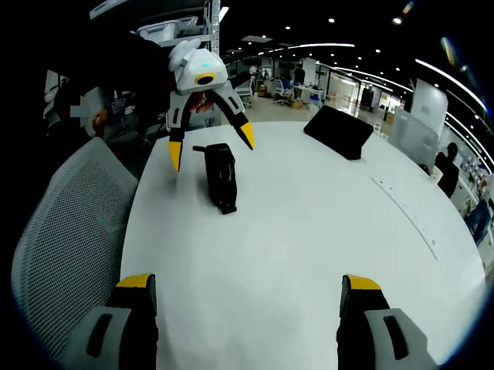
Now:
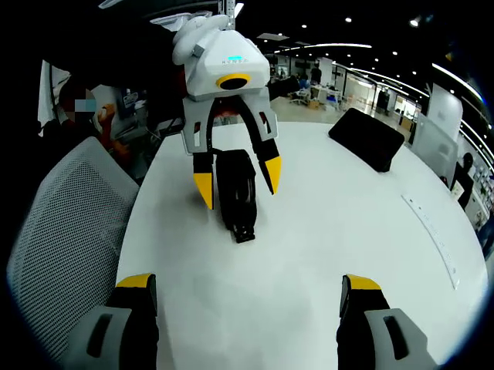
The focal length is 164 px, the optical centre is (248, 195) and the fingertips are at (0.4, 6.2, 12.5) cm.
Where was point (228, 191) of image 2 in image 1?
[213, 173]
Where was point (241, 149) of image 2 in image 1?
[223, 143]
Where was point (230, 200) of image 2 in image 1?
[215, 180]
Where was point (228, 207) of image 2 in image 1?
[213, 186]
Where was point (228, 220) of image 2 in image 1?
[215, 197]
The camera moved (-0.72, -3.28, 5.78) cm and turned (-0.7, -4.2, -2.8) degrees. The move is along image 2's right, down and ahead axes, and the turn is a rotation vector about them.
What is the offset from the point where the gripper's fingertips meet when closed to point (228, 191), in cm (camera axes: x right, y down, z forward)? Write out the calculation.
In image 1: (213, 173)
Lens distortion: small
Corrected for the turn = (213, 173) rotated by (0.7, 4.2, 2.8) degrees = (226, 170)
Shift in y = 170 - 191 = -21 px
Pixels from centre = 170 - 195 = -25 px
Depth = (focal length * move down - pixels from centre * move ahead) / shift = (164 * (-3.28) - (-25) * 5.78) / (-21) = (-537.92 - (-144.5)) / (-21) = -393.42 / (-21) = 18.7 cm
Right of the camera = (x - centre x) * depth / focal length = (228 - 248) * 18.7 / 164 = -2.3 cm
Down from the camera = (y - centre y) * depth / focal length = (191 - 195) * 18.7 / 164 = -0.5 cm
From the fingertips = (right, down, depth) - fingertips = (-2.3, -0.5, 18.7) - (0.4, 6.2, 12.5) = (-2.7, -6.7, 6.2) cm
Between the fingers? no
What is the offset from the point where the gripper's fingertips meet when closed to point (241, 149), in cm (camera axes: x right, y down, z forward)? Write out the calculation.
In image 1: (223, 143)
Lens distortion: small
Corrected for the turn = (223, 143) rotated by (0.7, 4.2, 2.8) degrees = (238, 140)
Shift in y = 140 - 149 = -9 px, too small to triangulate
Depth: about 22.7 cm
Right of the camera: about -1.0 cm
Down from the camera: about -6.6 cm
From the fingertips = (right, down, depth) - fingertips = (-1.0, -6.6, 22.7) - (0.4, 6.2, 12.5) = (-1.4, -12.8, 10.2) cm
Between the fingers? no
